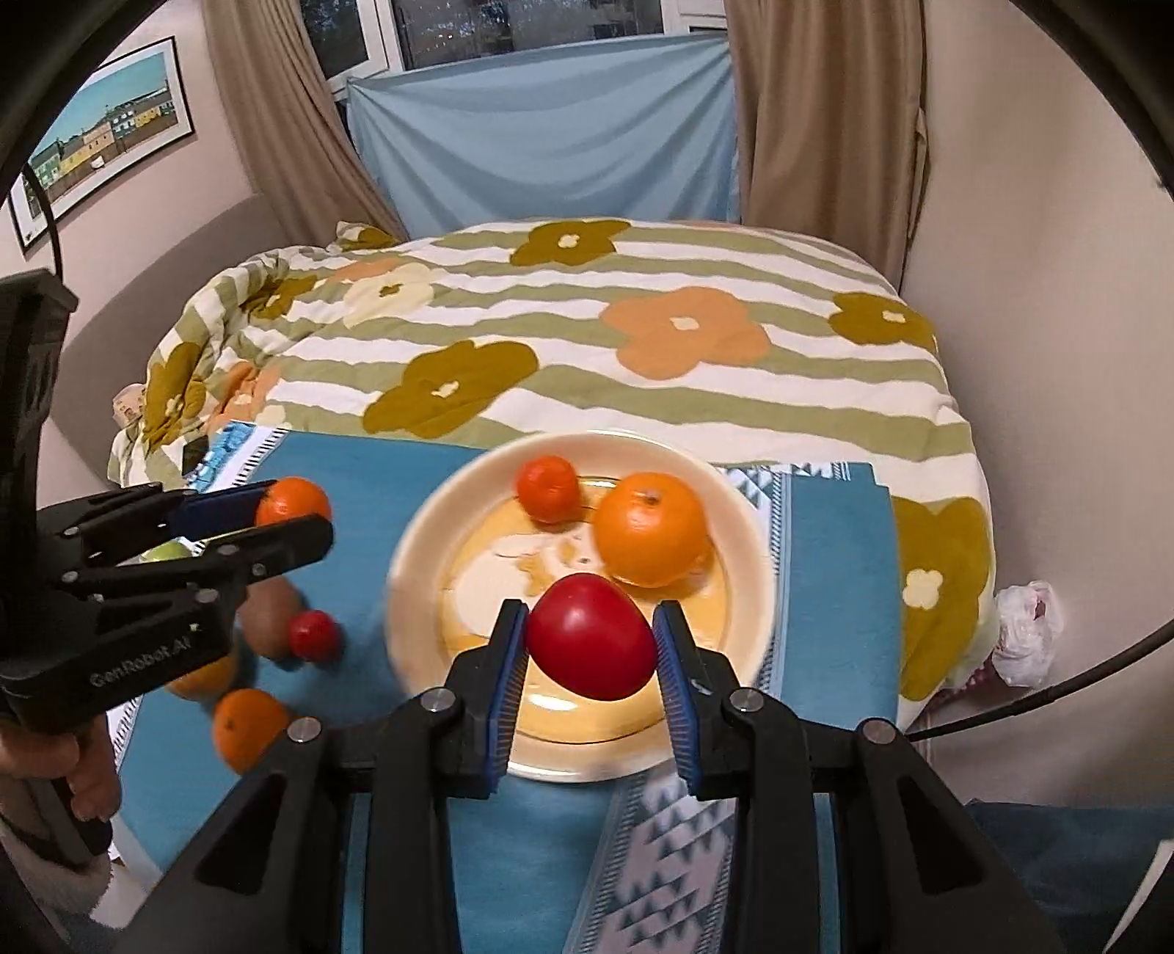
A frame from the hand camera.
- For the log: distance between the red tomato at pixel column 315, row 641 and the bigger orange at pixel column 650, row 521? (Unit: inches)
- about 8.0 inches
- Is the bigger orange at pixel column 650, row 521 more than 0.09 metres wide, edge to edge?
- no
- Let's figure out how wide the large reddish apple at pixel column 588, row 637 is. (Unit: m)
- about 0.034 metres
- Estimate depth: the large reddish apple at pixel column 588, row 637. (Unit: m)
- about 0.103 metres
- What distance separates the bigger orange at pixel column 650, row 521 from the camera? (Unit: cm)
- about 21.0 centimetres
